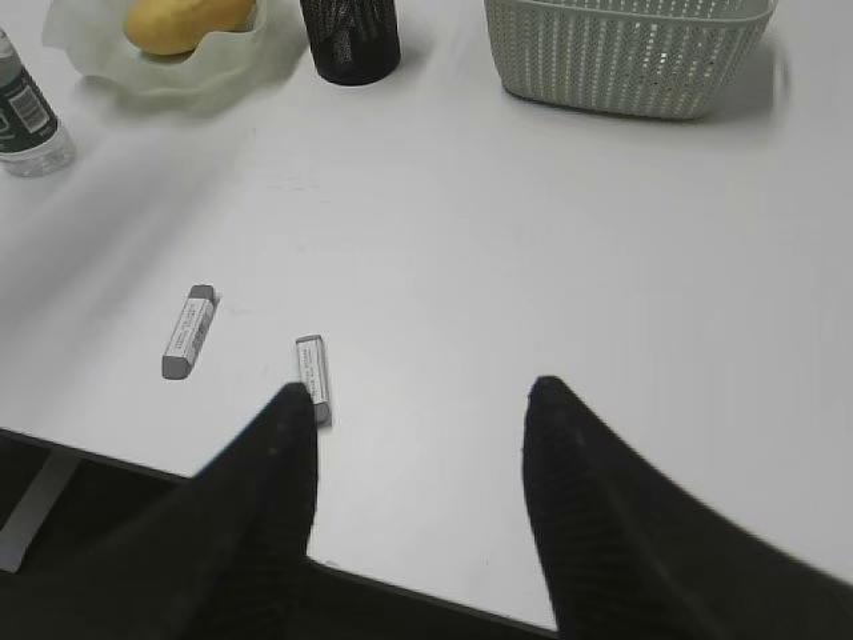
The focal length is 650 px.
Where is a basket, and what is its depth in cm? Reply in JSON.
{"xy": [627, 52], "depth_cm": 45.2}
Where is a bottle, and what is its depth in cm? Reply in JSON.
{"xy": [25, 120], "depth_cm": 47.3}
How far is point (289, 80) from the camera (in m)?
0.566
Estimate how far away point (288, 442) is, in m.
0.096
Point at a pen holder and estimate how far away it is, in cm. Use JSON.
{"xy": [352, 39], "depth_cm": 52.4}
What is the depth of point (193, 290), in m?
0.423
